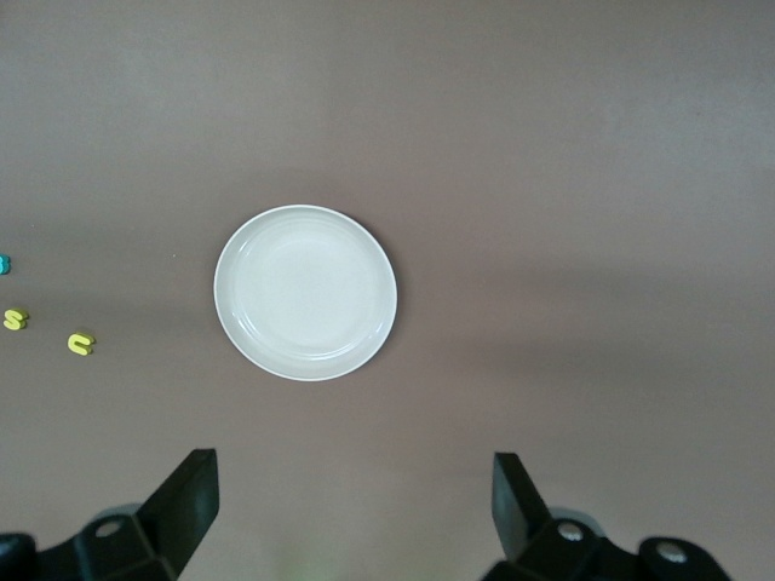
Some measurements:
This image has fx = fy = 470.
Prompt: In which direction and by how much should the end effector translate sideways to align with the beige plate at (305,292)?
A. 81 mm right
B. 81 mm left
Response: B. 81 mm left

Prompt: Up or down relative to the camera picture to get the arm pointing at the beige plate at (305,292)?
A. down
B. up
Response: B. up

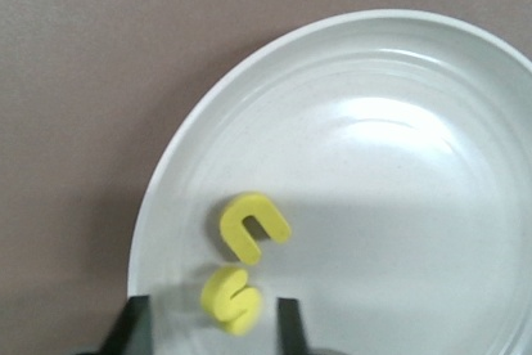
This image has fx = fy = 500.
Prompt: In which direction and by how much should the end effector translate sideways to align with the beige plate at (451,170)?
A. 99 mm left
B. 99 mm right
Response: B. 99 mm right

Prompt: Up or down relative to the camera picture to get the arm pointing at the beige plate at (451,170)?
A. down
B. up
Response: B. up

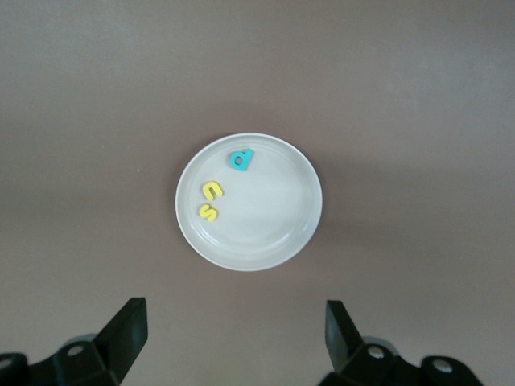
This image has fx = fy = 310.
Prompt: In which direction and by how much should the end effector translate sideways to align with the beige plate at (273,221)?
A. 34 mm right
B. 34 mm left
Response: A. 34 mm right

